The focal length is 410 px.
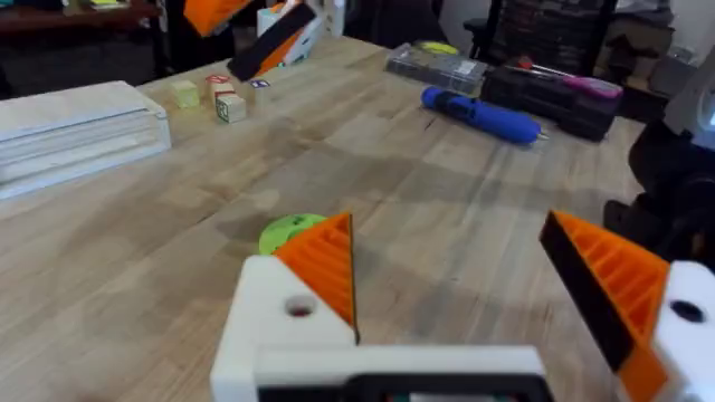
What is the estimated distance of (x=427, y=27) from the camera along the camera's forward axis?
1604 mm

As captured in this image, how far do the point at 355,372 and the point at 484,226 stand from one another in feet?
1.309

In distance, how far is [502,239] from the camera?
459 millimetres

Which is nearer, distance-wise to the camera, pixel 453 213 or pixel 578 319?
pixel 578 319

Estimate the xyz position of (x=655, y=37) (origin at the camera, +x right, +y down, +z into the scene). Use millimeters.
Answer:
(1177, -656, 1591)

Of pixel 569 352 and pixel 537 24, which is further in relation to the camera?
pixel 537 24

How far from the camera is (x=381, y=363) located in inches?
4.17

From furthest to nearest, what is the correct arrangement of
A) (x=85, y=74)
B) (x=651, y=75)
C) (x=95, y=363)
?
(x=85, y=74)
(x=651, y=75)
(x=95, y=363)

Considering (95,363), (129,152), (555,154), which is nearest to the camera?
(95,363)

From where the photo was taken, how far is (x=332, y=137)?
23.54 inches

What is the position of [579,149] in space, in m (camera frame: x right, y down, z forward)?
(0.375, -0.093, 0.678)

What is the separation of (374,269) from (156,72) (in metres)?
2.783

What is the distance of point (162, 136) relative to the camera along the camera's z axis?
499 mm

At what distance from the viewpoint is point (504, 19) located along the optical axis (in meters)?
1.685

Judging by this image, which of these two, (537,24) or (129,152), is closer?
(129,152)

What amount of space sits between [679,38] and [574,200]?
188.9 cm

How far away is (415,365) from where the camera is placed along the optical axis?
0.105 metres

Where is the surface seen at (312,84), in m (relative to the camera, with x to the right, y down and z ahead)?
(-0.078, -0.223, 0.752)

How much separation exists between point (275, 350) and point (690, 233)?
0.428m

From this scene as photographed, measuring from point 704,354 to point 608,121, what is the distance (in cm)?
67.6

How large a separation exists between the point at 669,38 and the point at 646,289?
192.9 centimetres

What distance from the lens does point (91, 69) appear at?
279.4cm

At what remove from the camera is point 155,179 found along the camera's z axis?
0.463 metres
